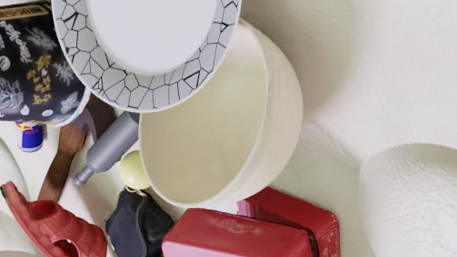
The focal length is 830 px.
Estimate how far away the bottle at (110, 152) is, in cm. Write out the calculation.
Endpoints: (139, 114), (76, 184)
Physical size ≈ 9.6 cm
Size in the image = √((139 - 76)² + (184 - 114)²) = 94 px
Depth = focal length · physical size / size in the image = 830 · 9.6 / 94 = 84.8 cm
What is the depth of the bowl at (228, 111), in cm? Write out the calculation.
Endpoints: (154, 192), (290, 63)
Physical size ≈ 14.7 cm
Size in the image = √((290 - 154)² + (192 - 63)²) = 187 px
Depth = focal length · physical size / size in the image = 830 · 14.7 / 187 = 65.2 cm
